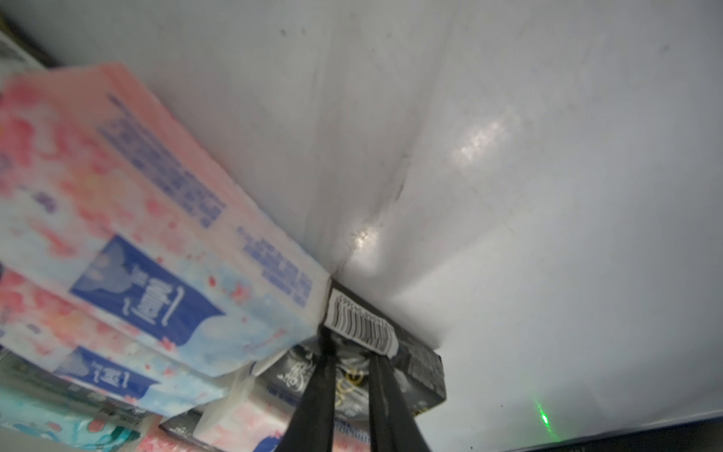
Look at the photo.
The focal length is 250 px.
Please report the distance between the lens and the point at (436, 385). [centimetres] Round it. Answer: 10 centimetres
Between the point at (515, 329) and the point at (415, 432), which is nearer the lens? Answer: the point at (415, 432)
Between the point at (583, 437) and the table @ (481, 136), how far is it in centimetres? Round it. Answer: 19 centimetres
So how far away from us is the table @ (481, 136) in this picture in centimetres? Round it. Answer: 6 centimetres
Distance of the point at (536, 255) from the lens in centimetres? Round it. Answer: 8 centimetres
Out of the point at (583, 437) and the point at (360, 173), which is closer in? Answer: the point at (360, 173)
